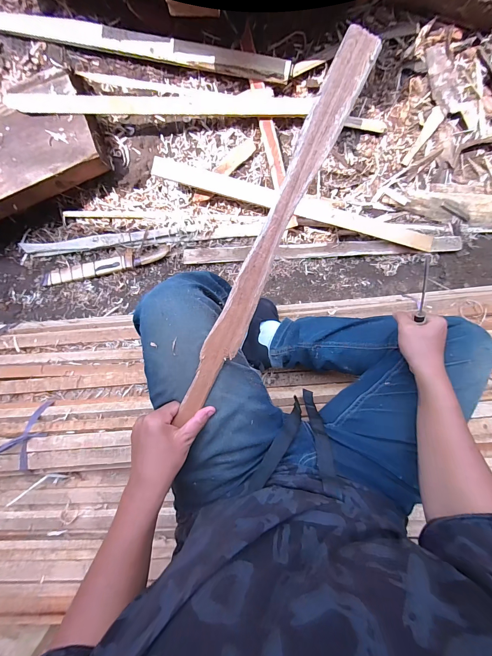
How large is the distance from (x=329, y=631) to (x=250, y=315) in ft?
0.919

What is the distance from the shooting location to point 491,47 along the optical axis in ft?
2.778

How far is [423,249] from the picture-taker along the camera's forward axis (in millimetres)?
974

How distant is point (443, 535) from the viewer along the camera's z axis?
0.965 feet

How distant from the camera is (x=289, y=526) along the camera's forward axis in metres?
0.303

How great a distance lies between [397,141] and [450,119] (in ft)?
0.565

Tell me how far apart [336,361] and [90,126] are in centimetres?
99.5

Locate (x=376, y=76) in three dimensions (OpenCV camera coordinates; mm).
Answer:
(413, -796, 890)

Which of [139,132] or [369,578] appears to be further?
[139,132]

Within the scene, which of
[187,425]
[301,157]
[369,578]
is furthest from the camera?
[187,425]

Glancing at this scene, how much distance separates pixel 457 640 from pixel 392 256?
1.047 metres

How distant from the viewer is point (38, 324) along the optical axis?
0.890 m

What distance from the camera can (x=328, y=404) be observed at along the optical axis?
21.14 inches

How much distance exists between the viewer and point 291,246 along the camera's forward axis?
101.7cm

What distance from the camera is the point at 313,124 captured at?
32.0 cm

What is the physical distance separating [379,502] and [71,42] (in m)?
1.457

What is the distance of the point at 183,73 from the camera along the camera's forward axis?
0.911 metres

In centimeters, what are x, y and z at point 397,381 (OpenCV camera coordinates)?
(25.6, 9.1, 47.6)

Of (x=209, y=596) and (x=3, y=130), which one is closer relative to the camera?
(x=209, y=596)

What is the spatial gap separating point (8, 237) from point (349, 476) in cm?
137.9

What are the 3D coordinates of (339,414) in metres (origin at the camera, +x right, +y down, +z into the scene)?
(0.166, 0.154, 0.500)

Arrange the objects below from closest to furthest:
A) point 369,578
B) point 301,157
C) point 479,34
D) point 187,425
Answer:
point 369,578 < point 301,157 < point 187,425 < point 479,34

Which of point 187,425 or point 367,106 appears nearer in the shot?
point 187,425
